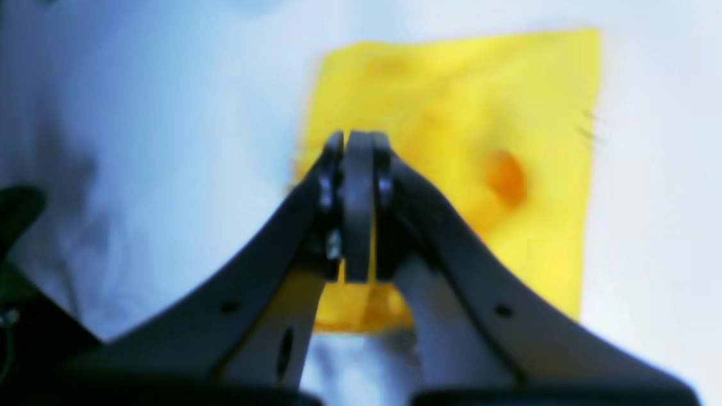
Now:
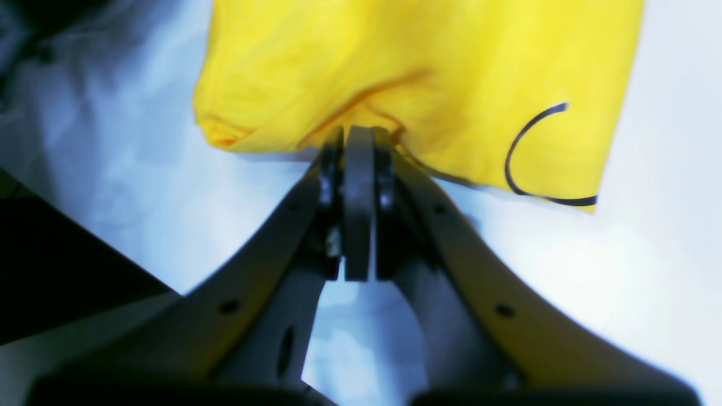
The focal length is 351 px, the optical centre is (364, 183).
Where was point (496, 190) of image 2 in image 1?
hidden
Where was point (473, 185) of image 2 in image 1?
hidden
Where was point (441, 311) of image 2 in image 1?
on the gripper
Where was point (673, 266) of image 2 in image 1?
out of view
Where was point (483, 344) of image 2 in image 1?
on the gripper
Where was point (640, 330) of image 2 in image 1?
out of view
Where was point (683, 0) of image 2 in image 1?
[625, 238]
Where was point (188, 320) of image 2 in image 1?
on the gripper
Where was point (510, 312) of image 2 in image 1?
on the gripper
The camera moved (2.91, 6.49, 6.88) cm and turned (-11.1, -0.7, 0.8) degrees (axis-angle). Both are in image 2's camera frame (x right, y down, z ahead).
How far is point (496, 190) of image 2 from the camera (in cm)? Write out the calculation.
Match in image 1: hidden, so can't triangulate
Estimated depth: about 16.9 cm
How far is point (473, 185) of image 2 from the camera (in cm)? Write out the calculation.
Match in image 1: hidden, so can't triangulate
Estimated depth: about 17.1 cm
